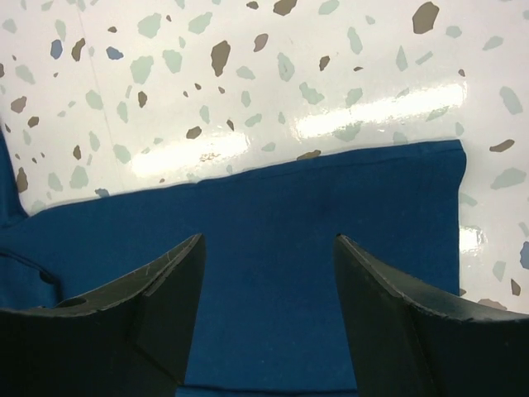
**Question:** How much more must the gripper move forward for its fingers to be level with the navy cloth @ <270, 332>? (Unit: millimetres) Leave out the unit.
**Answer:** 9

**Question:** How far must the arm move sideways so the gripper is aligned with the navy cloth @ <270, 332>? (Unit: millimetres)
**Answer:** right by 1

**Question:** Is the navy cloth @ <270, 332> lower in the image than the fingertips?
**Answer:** yes

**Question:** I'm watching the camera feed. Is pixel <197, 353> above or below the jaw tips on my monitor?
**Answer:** below

